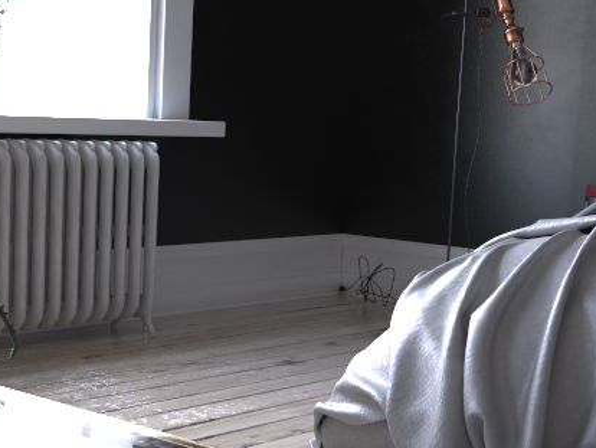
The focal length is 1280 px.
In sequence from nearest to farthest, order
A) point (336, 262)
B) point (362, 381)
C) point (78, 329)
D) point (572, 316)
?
point (572, 316), point (362, 381), point (78, 329), point (336, 262)

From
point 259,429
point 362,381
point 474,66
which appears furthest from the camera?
point 474,66

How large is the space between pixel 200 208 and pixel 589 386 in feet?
10.9

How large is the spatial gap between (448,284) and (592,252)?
38 cm

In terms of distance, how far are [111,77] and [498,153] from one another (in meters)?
1.94

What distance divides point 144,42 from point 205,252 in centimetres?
109

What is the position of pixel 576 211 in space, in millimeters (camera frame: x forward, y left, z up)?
(6168, -1304, 55)

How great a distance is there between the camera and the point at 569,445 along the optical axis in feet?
9.95

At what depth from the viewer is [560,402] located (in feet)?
10.1

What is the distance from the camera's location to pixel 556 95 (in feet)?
20.4

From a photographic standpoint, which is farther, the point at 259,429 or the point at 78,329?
the point at 78,329

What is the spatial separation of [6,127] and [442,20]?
2637 millimetres

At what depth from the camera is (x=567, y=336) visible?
10.3 feet

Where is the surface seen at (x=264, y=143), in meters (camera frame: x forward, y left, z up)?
(6.45, 0.17, 0.40)

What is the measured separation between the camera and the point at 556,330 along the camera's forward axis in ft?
10.1

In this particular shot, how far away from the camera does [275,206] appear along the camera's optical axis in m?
6.56

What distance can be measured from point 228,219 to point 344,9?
1.37 metres

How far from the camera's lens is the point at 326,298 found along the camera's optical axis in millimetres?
6788

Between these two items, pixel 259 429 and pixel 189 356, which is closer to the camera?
pixel 259 429

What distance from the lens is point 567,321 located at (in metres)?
3.15

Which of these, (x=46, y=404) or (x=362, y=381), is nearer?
(x=46, y=404)

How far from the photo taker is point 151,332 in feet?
17.6

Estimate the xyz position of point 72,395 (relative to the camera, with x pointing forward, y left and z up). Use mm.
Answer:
(4188, 751, -570)
